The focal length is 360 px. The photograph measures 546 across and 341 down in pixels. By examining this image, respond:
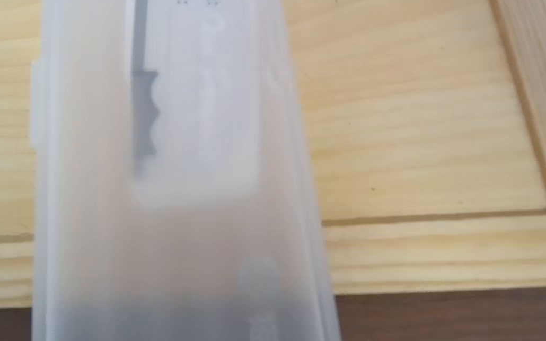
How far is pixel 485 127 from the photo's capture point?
0.144 metres

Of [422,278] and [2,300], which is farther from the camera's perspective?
[422,278]

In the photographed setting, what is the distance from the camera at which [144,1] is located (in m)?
0.111

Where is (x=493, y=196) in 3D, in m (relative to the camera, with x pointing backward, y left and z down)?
(-0.138, -0.071, 0.008)

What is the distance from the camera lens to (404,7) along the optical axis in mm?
155

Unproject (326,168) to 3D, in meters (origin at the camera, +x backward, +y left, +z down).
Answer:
(-0.132, -0.017, 0.000)

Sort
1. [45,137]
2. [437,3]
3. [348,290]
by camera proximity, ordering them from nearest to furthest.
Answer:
[45,137] → [348,290] → [437,3]

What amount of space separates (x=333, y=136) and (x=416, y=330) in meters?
0.068

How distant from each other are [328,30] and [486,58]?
0.189 feet

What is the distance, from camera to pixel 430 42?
0.496 ft

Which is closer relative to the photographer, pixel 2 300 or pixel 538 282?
pixel 2 300

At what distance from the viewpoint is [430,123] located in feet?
0.466

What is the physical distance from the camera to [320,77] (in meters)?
0.142

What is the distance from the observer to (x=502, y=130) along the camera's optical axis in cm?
14.4

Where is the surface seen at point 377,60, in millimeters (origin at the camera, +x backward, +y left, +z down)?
(-147, -37, -39)

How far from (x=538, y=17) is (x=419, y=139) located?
6.6cm

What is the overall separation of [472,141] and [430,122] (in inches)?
0.58

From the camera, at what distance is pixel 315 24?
5.82 inches

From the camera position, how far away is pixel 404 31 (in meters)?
0.152

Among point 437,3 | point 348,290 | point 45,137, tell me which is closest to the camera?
point 45,137

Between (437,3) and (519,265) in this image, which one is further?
(437,3)

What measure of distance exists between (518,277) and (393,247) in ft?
0.133

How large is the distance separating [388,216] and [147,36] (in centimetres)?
9.8
